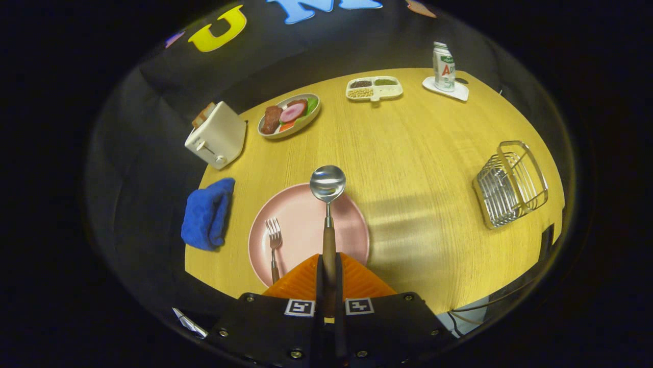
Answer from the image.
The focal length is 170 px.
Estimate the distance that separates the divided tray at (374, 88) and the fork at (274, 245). about 18.4 in
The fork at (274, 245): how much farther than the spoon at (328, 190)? about 2.4 in
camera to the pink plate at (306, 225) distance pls about 9.2 in
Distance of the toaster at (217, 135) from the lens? about 12.4 in
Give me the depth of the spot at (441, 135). about 9.6 in
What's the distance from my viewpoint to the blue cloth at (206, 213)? about 10.0 in
